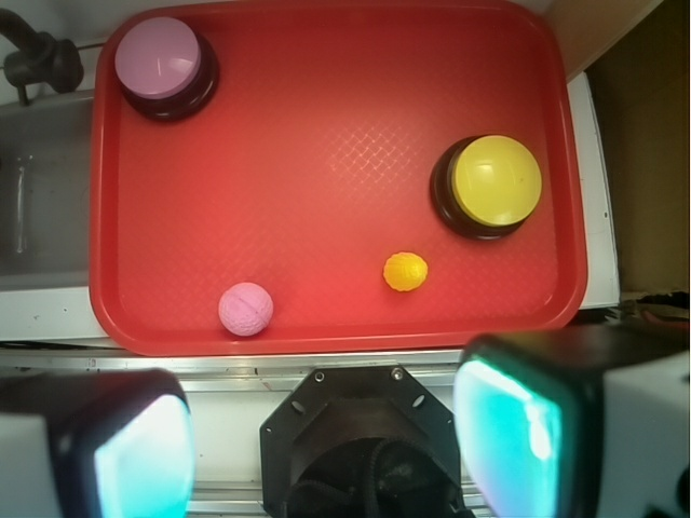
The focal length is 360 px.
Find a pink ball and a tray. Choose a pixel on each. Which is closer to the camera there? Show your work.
Pink ball: pixel (245, 309), depth ≈ 26.3 cm
Tray: pixel (323, 162), depth ≈ 30.1 cm
Compare the depths: 26.3 < 30.1
Closer to the camera: pink ball
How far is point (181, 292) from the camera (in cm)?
29.2
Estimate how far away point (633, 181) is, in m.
0.293
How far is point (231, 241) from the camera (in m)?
0.295
